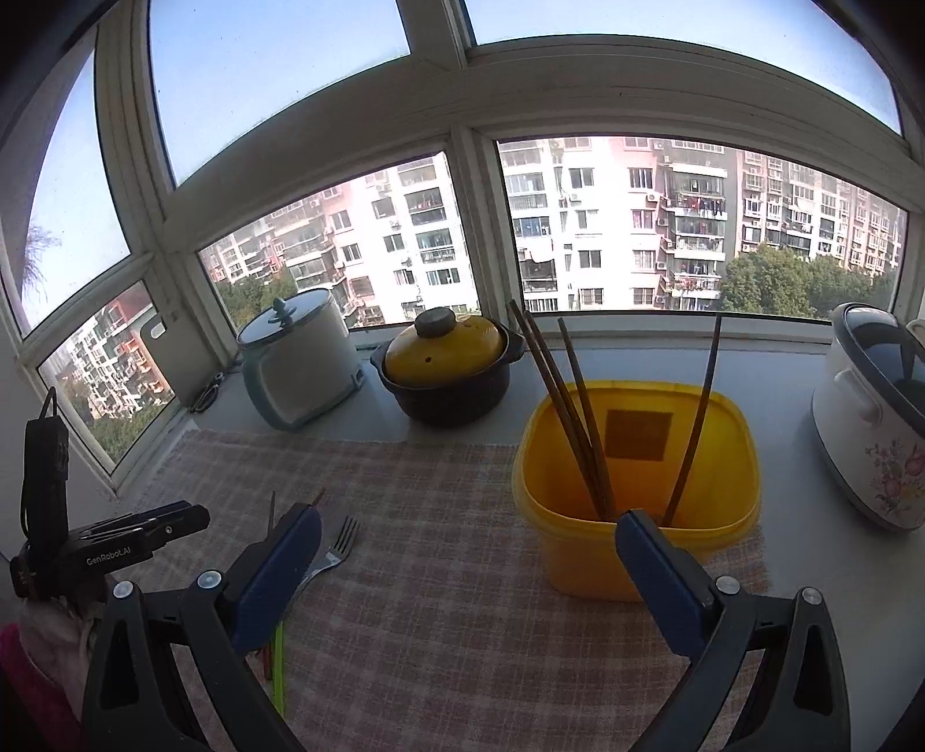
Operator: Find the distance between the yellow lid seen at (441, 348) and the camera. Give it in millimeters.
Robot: Somewhere near 396 mm.
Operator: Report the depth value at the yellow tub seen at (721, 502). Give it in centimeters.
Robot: Close to 18.5 cm.
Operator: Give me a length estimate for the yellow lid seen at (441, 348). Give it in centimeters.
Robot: 14.2 cm or so.
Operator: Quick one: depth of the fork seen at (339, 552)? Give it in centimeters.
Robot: Close to 32.5 cm.
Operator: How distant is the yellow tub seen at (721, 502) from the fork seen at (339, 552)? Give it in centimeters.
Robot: They're about 34.1 cm apart.
